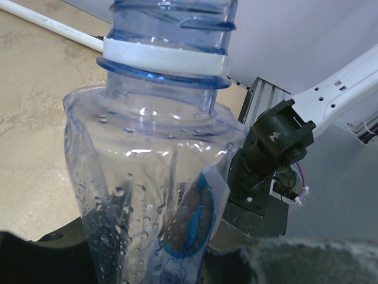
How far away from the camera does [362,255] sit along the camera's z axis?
35mm

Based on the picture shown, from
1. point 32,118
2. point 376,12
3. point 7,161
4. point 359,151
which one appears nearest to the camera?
point 7,161

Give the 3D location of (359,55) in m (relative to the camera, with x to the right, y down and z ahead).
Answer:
(0.374, -0.191, 0.589)

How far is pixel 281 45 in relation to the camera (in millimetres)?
627

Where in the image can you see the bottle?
[151,148]

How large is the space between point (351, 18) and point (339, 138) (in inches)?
10.74

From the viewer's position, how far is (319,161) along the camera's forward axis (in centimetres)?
59.1

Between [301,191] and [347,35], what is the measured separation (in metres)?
0.352

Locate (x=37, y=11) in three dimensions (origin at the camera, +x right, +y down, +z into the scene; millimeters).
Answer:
(-377, -323, 602)

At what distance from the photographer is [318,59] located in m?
0.623

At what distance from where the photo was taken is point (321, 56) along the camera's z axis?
0.616 meters

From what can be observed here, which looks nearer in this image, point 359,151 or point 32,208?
point 32,208

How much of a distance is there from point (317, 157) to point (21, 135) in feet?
1.972

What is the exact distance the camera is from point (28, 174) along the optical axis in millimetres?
368

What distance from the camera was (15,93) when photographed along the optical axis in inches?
17.52

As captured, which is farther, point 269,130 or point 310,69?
point 310,69

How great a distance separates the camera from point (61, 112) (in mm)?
453

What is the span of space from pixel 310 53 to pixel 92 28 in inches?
21.12
